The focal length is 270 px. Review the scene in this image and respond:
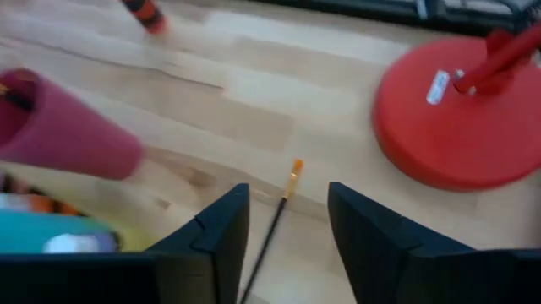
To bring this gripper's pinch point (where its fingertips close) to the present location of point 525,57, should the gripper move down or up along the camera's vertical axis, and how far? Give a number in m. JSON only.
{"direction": "up", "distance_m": 0.078}

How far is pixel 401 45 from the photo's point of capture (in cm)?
29.3

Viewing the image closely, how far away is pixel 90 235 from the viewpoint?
21.3cm

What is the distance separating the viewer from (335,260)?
244mm

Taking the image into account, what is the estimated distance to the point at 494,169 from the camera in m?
0.214

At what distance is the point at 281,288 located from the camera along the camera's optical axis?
0.808 ft

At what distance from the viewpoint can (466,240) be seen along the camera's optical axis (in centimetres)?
22.6

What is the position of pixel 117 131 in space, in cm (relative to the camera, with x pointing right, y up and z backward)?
(-15.6, 1.9, -28.5)

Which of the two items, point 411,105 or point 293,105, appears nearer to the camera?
point 411,105

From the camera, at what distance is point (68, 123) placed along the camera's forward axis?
0.219 meters

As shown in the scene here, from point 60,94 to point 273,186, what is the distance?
0.651ft

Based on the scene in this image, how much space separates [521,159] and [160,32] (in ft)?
1.375

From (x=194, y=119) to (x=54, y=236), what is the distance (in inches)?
6.81

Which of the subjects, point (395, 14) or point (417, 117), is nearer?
point (417, 117)

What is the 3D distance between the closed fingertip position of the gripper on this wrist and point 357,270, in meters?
0.036

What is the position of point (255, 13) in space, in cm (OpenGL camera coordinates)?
(-1.6, 17.5, -35.1)

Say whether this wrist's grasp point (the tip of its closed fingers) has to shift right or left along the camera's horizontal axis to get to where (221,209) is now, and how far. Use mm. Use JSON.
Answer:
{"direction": "left", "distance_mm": 24}

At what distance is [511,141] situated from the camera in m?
0.217

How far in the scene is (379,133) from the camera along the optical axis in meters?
0.259

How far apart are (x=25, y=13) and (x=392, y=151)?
1.986 ft

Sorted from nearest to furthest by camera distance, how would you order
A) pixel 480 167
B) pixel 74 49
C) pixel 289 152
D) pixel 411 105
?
1. pixel 480 167
2. pixel 411 105
3. pixel 289 152
4. pixel 74 49

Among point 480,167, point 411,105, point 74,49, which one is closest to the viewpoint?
point 480,167

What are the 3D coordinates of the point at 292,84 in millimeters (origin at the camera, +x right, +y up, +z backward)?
(26, 73, -308)

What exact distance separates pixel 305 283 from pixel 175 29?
13.78 inches

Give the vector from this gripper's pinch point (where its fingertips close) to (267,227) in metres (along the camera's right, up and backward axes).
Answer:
(-0.012, -0.057, -0.157)

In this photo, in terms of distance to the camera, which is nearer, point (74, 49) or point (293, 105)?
point (293, 105)

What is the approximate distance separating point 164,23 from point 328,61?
23.3cm
